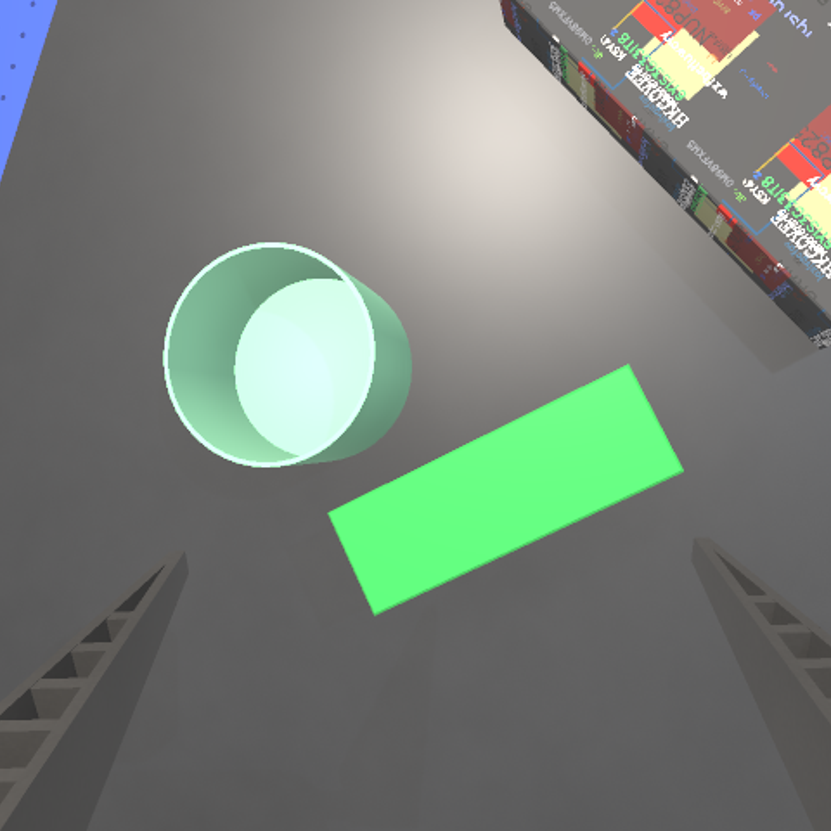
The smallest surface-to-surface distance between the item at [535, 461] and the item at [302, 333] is 2.1 cm.
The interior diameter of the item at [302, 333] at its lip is 7.5 cm.
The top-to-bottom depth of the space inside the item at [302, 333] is 5.2 cm.
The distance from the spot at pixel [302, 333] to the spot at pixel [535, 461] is 13.3 cm.
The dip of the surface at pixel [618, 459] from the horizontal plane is 0°.
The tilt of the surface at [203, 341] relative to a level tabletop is 90°.
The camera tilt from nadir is 13°.
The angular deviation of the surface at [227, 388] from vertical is 1°.
